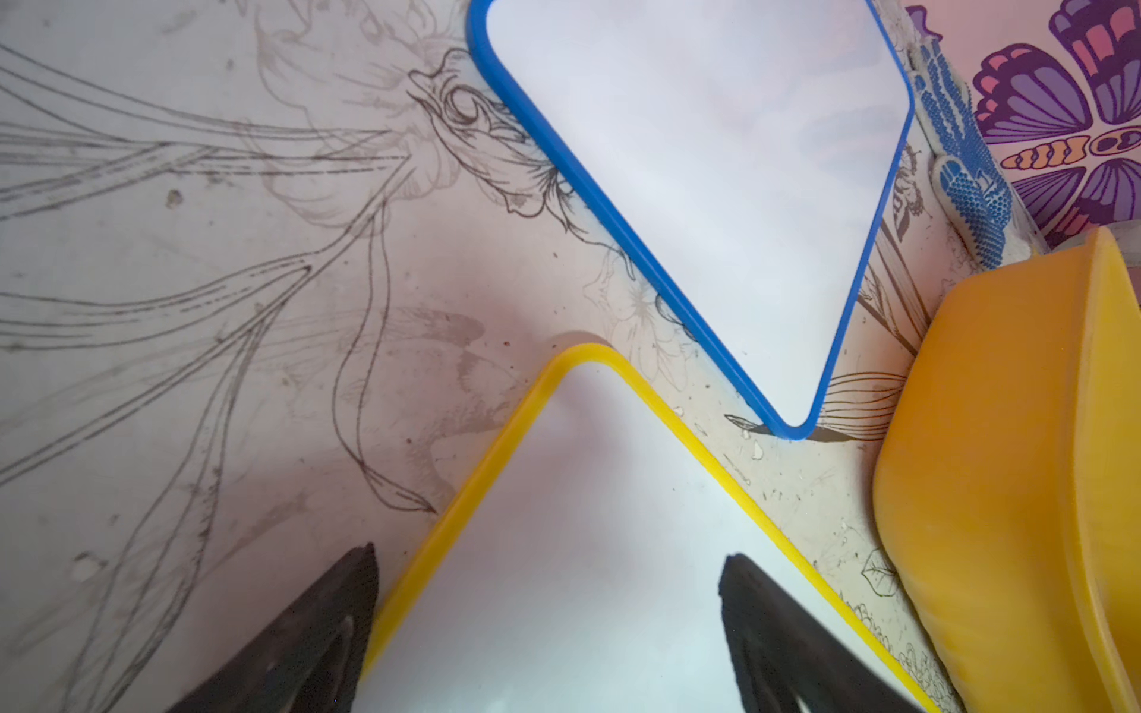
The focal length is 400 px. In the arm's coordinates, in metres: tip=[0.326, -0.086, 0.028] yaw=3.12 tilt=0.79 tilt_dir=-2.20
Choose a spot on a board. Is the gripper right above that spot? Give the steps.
Board: pixel (552, 605)
Going straight down, the gripper lands at: (515, 549)
Offset right in the image ~ 0.011 m
Offset up in the image ~ -0.016 m
Image right, in the arm's axes = (cos(yaw), sin(yaw)) = (cos(3.12), sin(3.12)) = (-1.000, 0.022)
Image up, in the arm's axes = (-sin(yaw), cos(yaw)) = (-0.022, -1.000)
Move = offset right * image right + offset up * image up = 0.011 * (-1.000, 0.022) + (-0.016) * (-0.022, -1.000) = (-0.011, 0.016) m
New position = tip + move = (0.326, -0.086) + (-0.011, 0.016) = (0.315, -0.070) m
Length of the move = sqrt((-0.011)**2 + 0.016**2) = 0.019 m
Lined up (within 0.02 m)? 0.019 < 0.02, so yes
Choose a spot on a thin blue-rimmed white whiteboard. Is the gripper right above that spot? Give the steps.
Thin blue-rimmed white whiteboard: pixel (719, 120)
Going straight down, the gripper lands at: (515, 549)
Offset right in the image ~ 0.096 m
Offset up in the image ~ 0.158 m
Image right, in the arm's axes = (cos(yaw), sin(yaw)) = (cos(3.12), sin(3.12)) = (-1.000, 0.022)
Image up, in the arm's axes = (-sin(yaw), cos(yaw)) = (-0.022, -1.000)
Move = offset right * image right + offset up * image up = 0.096 * (-1.000, 0.022) + 0.158 * (-0.022, -1.000) = (-0.099, -0.156) m
New position = tip + move = (0.326, -0.086) + (-0.099, -0.156) = (0.227, -0.242) m
Length of the move = sqrt((-0.099)**2 + (-0.156)**2) = 0.185 m
Lined up (within 0.02 m)? 0.185 >= 0.02, so no
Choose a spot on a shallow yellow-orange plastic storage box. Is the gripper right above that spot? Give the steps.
Shallow yellow-orange plastic storage box: pixel (1008, 469)
Going straight down, the gripper lands at: (515, 549)
Offset right in the image ~ 0.187 m
Offset up in the image ~ 0.015 m
Image right, in the arm's axes = (cos(yaw), sin(yaw)) = (cos(3.12), sin(3.12)) = (-1.000, 0.022)
Image up, in the arm's axes = (-sin(yaw), cos(yaw)) = (-0.022, -1.000)
Move = offset right * image right + offset up * image up = 0.187 * (-1.000, 0.022) + 0.015 * (-0.022, -1.000) = (-0.187, -0.011) m
New position = tip + move = (0.326, -0.086) + (-0.187, -0.011) = (0.139, -0.097) m
Length of the move = sqrt((-0.187)**2 + (-0.011)**2) = 0.187 m
Lined up (within 0.02 m)? 0.187 >= 0.02, so no
